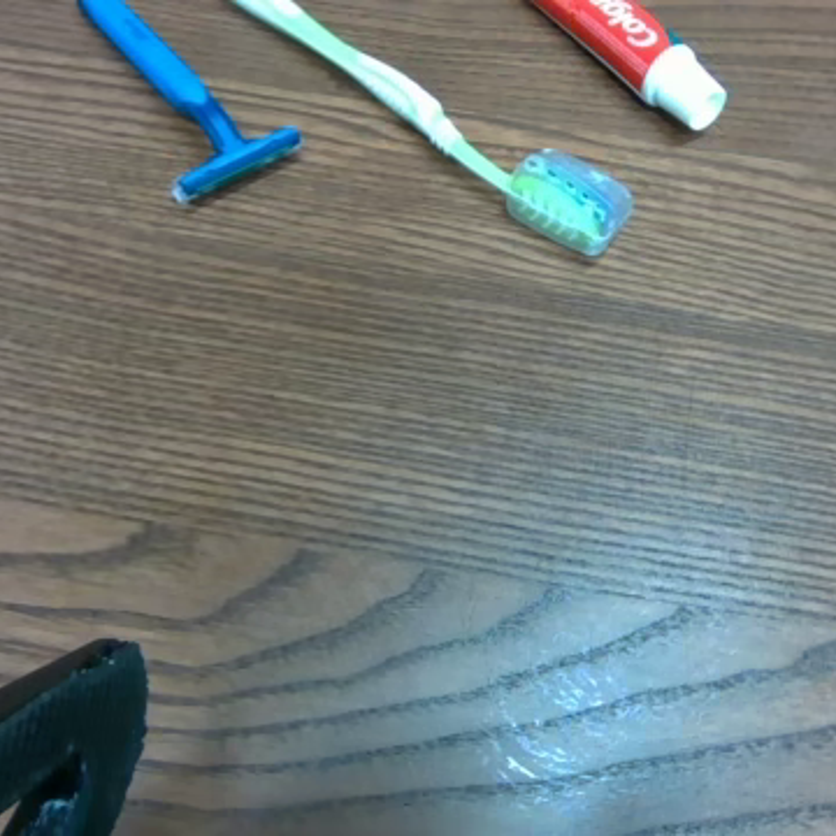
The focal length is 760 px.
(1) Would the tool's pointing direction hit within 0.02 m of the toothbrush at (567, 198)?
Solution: no
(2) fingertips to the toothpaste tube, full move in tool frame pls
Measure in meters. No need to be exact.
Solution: 0.05 to the right, 0.07 up and 0.21 forward
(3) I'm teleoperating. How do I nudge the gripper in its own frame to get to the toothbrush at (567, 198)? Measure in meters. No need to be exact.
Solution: 0.02 to the right, 0.03 up and 0.16 forward
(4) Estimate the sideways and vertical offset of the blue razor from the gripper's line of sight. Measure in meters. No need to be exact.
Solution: 0.08 to the left and 0.04 up
